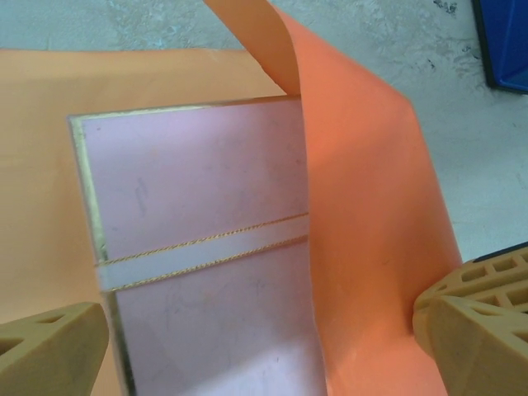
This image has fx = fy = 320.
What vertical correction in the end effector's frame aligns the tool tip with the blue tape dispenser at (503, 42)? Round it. 7 centimeters up
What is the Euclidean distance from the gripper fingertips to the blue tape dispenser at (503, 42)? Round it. 34 centimeters
